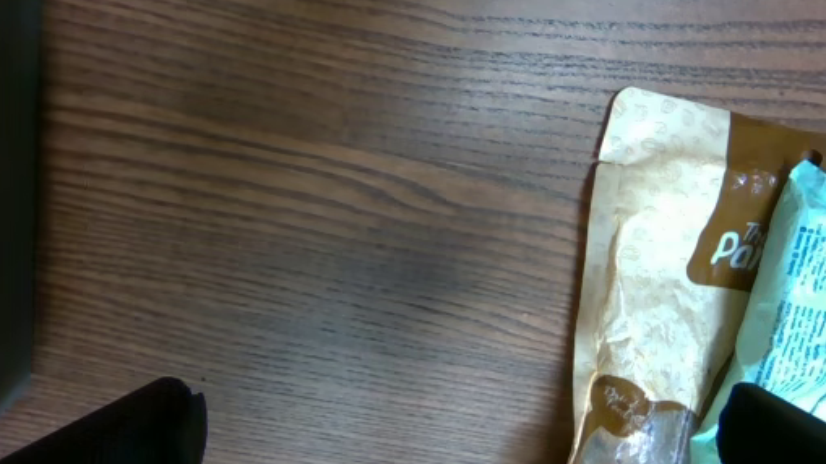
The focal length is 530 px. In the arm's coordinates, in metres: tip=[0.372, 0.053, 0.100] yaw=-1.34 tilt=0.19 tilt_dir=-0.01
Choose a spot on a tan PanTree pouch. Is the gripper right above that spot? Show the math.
Tan PanTree pouch: at (696, 164)
Where the gripper would land: (432, 236)
Error right in the image: about 0.094 m
Error up in the image: about 0.029 m
Image right, in the arm's axes = (cos(yaw), sin(yaw)) = (cos(-1.34), sin(-1.34)) = (0.229, -0.973)
Image up, in the arm's axes = (-sin(yaw), cos(yaw)) = (0.973, 0.229)
Move = error right * image right + error up * image up = 0.094 * (0.229, -0.973) + 0.029 * (0.973, 0.229) = (0.050, -0.085) m
Goal = tip + move = (0.372, 0.053) + (0.050, -0.085) = (0.422, -0.032) m
Distance to move = sqrt(0.050^2 + (-0.085)^2) = 0.099 m
Lined up (within 0.02 m)? 0.099 >= 0.02, so no
